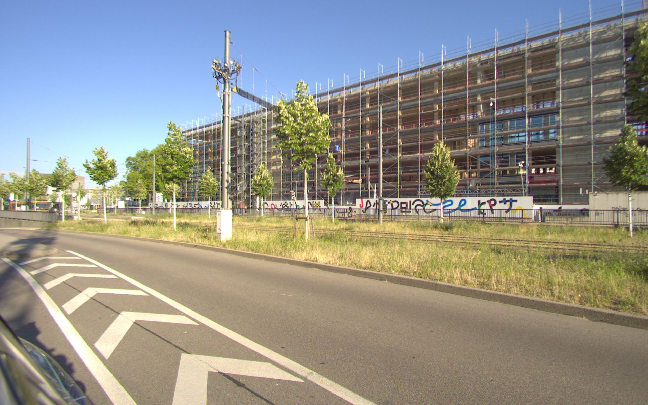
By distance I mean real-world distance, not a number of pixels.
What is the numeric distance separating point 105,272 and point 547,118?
4367cm

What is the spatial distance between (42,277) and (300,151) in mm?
8074

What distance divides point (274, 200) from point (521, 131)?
42.1 meters

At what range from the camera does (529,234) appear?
778 inches

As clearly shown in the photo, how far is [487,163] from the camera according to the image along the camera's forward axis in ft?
136

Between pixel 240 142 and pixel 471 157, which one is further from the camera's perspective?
pixel 240 142

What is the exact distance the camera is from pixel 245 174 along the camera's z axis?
70.9 metres

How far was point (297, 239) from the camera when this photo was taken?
1256 cm

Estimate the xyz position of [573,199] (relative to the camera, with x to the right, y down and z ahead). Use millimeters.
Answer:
(27175, -129, 35953)

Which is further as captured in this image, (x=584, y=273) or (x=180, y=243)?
(x=180, y=243)

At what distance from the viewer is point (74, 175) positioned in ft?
105

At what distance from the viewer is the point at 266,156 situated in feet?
219

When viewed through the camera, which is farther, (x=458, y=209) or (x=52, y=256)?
(x=458, y=209)

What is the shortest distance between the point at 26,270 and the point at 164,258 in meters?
3.07

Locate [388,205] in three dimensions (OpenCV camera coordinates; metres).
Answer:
(8.67, 0.45, 41.87)

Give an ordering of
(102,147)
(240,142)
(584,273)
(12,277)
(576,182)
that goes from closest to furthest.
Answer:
(584,273) < (12,277) < (102,147) < (576,182) < (240,142)

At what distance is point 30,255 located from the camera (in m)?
10.5

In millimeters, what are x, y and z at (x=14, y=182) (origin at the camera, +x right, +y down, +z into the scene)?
(-39802, -2361, 44005)

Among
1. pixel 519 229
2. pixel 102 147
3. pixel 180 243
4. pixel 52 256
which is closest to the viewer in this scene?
pixel 52 256

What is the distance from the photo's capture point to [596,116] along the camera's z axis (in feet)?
115

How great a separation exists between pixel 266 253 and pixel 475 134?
149ft

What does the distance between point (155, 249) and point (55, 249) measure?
428 centimetres

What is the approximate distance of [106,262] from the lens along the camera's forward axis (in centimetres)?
934
